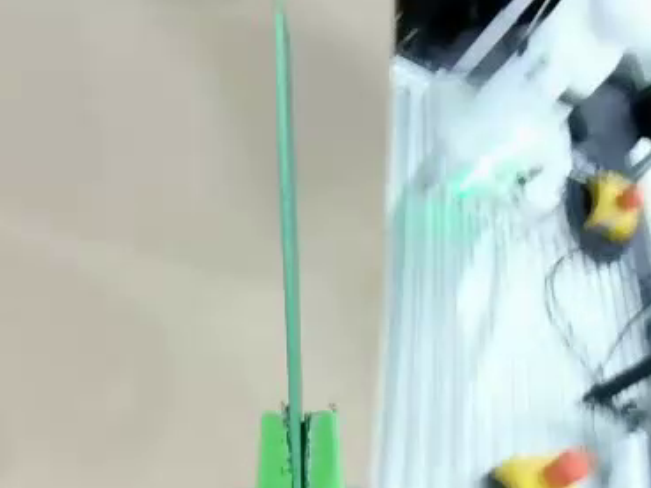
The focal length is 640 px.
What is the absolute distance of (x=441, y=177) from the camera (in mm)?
857

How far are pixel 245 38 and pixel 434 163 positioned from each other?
1.180 ft

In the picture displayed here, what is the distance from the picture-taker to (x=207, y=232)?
18.65 inches

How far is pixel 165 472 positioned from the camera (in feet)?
1.21

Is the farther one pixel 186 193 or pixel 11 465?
pixel 186 193

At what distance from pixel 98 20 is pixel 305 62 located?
207 millimetres

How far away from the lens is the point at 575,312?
856mm

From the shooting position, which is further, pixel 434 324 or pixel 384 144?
pixel 434 324

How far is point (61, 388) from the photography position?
1.193ft

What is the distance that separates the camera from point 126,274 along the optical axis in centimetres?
42.4

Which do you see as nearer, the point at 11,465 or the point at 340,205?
the point at 11,465

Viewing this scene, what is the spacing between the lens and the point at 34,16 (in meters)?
0.50

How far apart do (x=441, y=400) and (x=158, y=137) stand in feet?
1.36

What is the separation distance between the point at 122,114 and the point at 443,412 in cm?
45.2

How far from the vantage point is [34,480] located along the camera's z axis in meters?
0.33

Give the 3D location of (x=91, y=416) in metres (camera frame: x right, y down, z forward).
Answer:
(-0.143, 0.104, 0.364)

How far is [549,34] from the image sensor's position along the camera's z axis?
0.76 m

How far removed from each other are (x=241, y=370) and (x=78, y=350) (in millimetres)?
111

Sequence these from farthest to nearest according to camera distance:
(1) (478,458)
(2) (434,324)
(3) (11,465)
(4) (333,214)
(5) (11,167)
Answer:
(2) (434,324)
(1) (478,458)
(4) (333,214)
(5) (11,167)
(3) (11,465)

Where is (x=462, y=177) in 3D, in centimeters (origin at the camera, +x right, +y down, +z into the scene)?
(18.6, -9.1, 85.5)

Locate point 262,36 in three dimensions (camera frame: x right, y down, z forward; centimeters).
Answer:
(-6.2, -20.9, 61.9)

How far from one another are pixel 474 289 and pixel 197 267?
0.44 m

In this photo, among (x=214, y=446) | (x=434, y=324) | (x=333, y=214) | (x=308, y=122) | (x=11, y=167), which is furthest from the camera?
(x=434, y=324)
